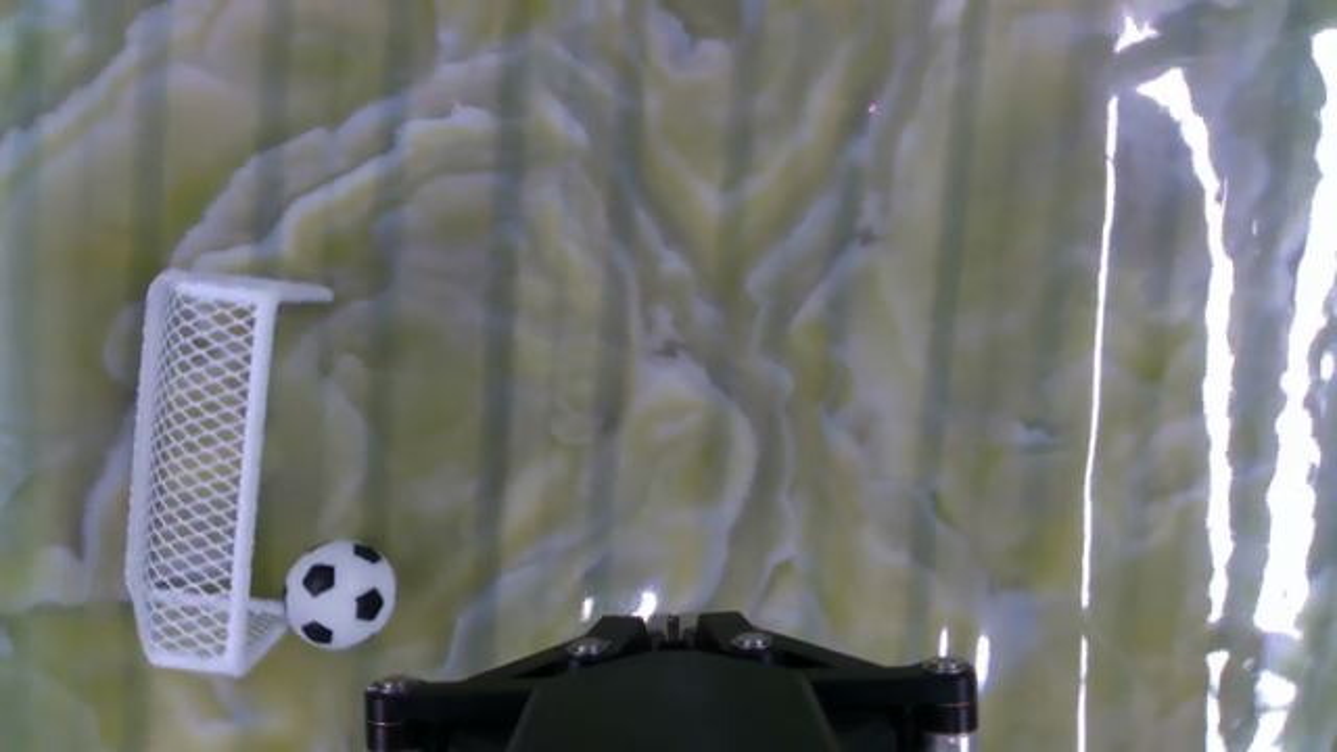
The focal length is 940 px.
If the robot turns its camera a little to the right, does the ball near (341,575) move toward the middle of the view?
no
If you pull the goal near (212,627) toward the centre of the photo, on which side of it are you, left or right?
right
If the hand sits mid-frame, which side of it, right or left, has more room to spare because of the goal near (212,627)?
right
